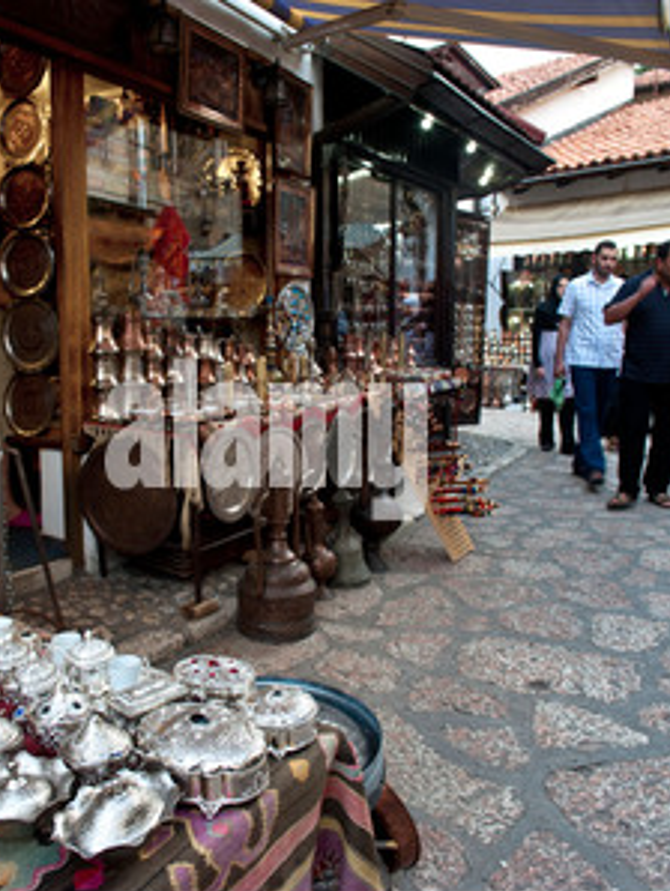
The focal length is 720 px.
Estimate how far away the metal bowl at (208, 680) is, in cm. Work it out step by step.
Edge pixels: (172, 676), (255, 677)
Actual size ≈ 17.3 cm
Apparent size = √((255 - 172)² + (677 - 676)²) = 83 px
Distance = focal length · actual size / apparent size = 720 · 17.3 / 83 = 150.1 cm
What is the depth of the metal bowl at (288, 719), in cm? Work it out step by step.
Edge pixels: (278, 682), (278, 757)
Actual size ≈ 14.5 cm
Apparent size = 757 - 682 = 75 px
Distance = focal length · actual size / apparent size = 720 · 14.5 / 75 = 139.2 cm
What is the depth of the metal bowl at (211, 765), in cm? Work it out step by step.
Edge pixels: (139, 751), (268, 751)
Actual size ≈ 22.3 cm
Apparent size = 268 - 139 = 129 px
Distance = focal length · actual size / apparent size = 720 · 22.3 / 129 = 124.5 cm
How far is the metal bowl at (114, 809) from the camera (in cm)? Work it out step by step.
Edge pixels: (52, 839), (177, 786)
Actual size ≈ 20.6 cm
Apparent size = √((177 - 52)² + (839 - 786)²) = 136 px
Distance = focal length · actual size / apparent size = 720 · 20.6 / 136 = 109.1 cm
